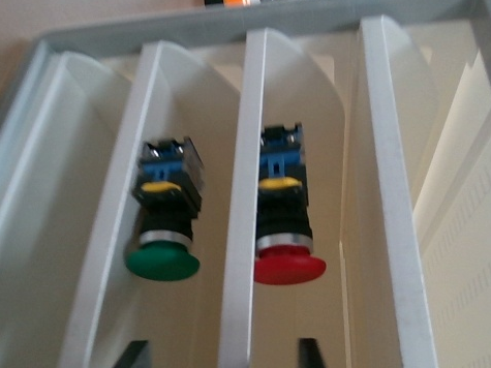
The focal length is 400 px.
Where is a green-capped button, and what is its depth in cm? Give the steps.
Pixel: (162, 259)
Edge pixels: (126, 261), (197, 261)
Apparent size = 197 - 126 = 71 px
Actual size ≈ 3.5 cm
Depth = focal length * actual size / apparent size = 400 * 3.5 / 71 = 19.7 cm
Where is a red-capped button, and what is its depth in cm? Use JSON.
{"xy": [282, 265], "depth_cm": 18.3}
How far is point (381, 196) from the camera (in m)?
0.17
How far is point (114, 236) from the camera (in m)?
0.19
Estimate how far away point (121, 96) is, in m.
0.28
